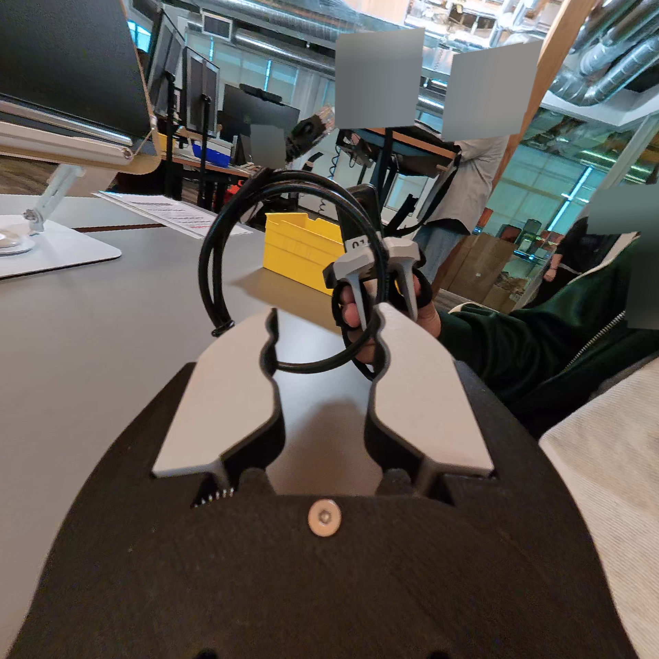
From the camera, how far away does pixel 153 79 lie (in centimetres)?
107.9

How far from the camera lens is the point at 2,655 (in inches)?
4.12

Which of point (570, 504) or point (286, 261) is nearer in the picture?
point (570, 504)

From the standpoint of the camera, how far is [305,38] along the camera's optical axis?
4439 mm

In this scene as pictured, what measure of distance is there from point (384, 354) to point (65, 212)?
2.121ft

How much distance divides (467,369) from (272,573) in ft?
0.244

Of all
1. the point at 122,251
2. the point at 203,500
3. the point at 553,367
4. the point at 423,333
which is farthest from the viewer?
the point at 122,251

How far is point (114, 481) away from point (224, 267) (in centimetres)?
47.9

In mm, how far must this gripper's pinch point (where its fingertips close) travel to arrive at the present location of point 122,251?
436

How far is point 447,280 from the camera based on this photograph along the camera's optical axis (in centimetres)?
425.4

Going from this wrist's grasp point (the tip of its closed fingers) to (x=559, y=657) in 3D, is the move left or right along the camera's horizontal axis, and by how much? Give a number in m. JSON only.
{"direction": "right", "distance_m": 0.032}

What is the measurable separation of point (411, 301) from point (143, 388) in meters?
0.222

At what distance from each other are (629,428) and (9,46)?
62.3 centimetres

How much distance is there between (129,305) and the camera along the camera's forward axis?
314mm

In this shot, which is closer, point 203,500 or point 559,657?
point 559,657

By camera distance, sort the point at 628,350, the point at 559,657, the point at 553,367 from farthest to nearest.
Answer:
the point at 553,367, the point at 628,350, the point at 559,657

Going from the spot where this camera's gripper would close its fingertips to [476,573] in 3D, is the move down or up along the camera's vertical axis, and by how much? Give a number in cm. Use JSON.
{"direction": "down", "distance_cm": 4.8}

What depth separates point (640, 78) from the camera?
2841mm

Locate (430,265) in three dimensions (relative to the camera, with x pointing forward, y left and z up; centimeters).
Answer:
(216.2, -78.8, 50.1)

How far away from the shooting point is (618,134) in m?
3.462

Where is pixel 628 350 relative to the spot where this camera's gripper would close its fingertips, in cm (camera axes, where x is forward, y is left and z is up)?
(11.2, -27.9, -2.9)

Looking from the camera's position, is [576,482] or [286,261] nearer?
[576,482]

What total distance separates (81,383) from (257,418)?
0.722 ft

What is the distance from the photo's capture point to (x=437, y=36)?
3.443 m

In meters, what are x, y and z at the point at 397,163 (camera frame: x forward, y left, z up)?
(2.196, -0.538, 1.315)

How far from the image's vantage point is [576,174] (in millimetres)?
4685

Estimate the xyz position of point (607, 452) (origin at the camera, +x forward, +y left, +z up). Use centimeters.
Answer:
(23.8, -23.9, -10.6)
